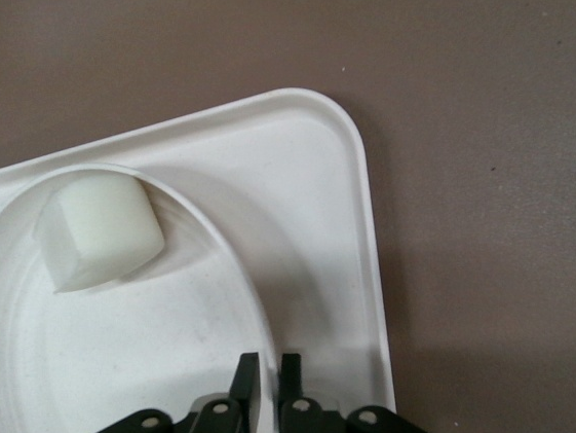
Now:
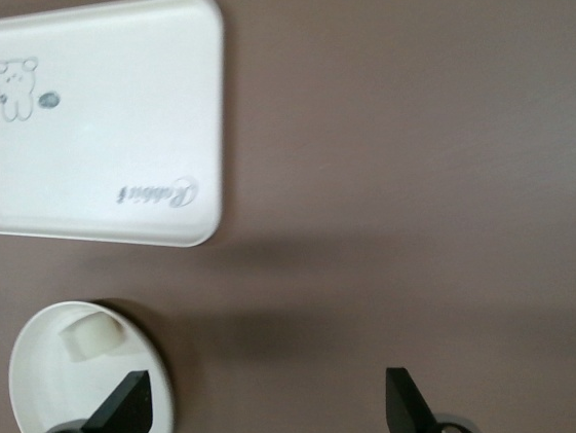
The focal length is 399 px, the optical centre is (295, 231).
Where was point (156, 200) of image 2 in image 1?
out of view
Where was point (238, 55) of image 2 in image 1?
[399, 215]
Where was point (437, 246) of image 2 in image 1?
out of view
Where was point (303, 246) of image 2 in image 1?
out of view
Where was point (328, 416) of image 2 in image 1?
out of view
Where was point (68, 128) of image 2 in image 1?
[71, 366]
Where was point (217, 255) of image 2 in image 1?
out of view
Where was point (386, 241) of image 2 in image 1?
out of view
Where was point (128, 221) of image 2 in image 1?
out of view
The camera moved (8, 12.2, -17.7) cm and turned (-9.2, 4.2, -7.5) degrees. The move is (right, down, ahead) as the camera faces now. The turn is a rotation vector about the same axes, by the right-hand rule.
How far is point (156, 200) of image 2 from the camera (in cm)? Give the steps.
In image 1: out of view, so can't triangulate
Depth ≈ 36.4 cm
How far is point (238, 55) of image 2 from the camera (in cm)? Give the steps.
In image 1: (399, 215)
Lens distortion: small
Corrected for the turn = (399, 215) rotated by (9.2, -4.2, 7.5) degrees = (375, 163)
Disparity in x = 375 - 238 = 137 px
Pixels from centre = 375 - 295 = 80 px
Depth = (focal length · move right - pixels from centre · move ahead) / disparity = (399 · 8 - 80 · (-17.7)) / 137 = (3192 - (-1416)) / 137 = 4608 / 137 = 33.6 cm
